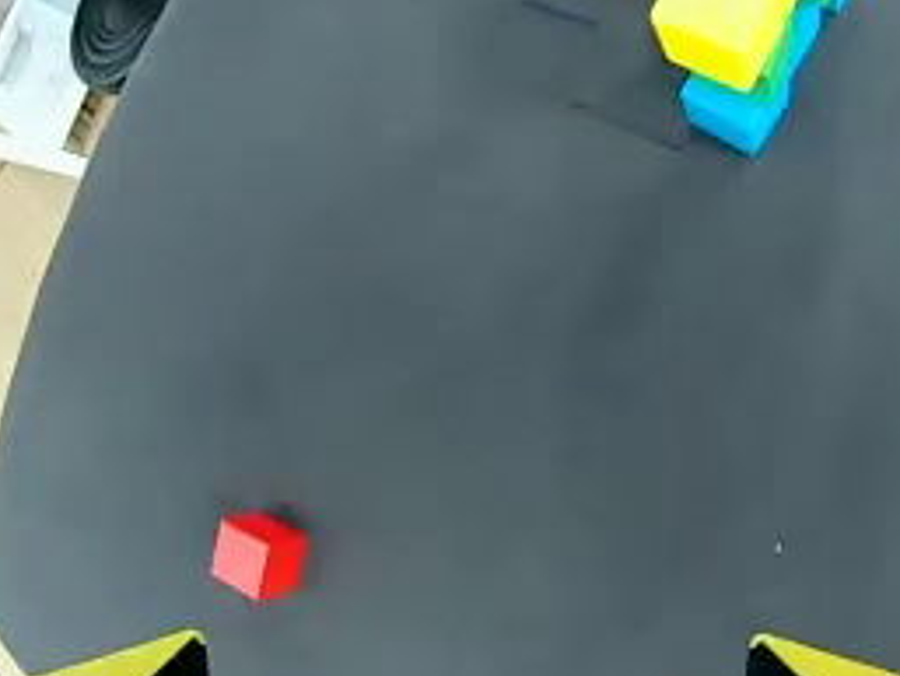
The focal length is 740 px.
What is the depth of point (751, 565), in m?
0.260
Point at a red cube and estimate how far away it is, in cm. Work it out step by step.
Pixel: (253, 551)
Endpoints: (219, 536), (298, 575)
Apparent size = √((298 − 219)² + (575 − 536)²) = 88 px
Real size ≈ 4.1 cm
Distance from the camera = focal length × real size / apparent size = 740 × 4.1 / 88 = 34.5 cm
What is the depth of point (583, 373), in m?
0.289
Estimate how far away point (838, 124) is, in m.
0.249
